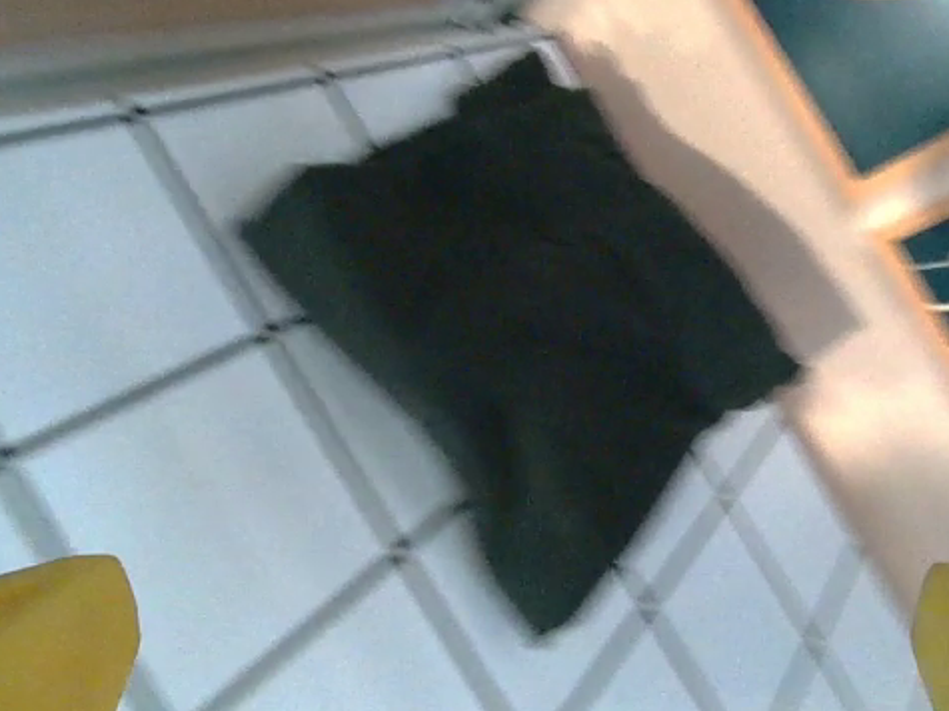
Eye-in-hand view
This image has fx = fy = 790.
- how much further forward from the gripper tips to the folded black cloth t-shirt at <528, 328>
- ~22.3 cm
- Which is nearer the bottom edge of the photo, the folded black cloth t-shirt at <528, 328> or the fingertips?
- the fingertips
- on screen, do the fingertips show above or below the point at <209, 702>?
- above
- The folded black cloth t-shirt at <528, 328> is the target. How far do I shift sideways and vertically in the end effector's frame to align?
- 0.3 cm to the right, 8.0 cm down
